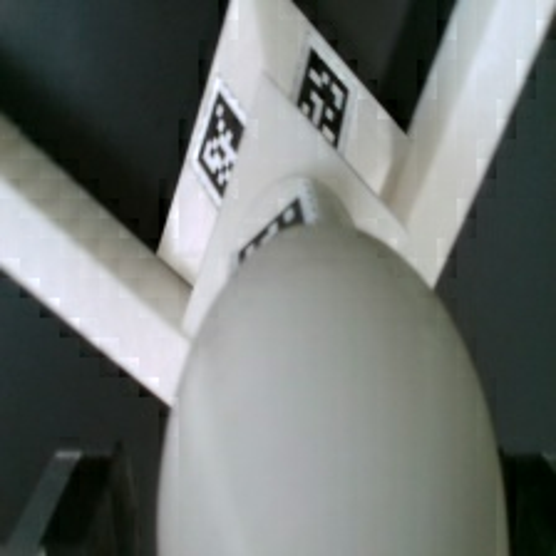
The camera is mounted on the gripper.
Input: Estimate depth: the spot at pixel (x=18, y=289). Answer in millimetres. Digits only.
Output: 190
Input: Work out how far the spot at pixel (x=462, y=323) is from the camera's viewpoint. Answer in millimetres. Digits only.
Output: 212
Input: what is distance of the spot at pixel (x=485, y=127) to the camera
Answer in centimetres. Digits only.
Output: 15.8
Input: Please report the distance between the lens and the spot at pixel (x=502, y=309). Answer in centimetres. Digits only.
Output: 21.2
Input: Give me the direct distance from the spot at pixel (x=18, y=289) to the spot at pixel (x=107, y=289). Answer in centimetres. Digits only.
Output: 6.4
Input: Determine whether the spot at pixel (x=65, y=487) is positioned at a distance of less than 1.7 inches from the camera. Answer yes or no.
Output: No.
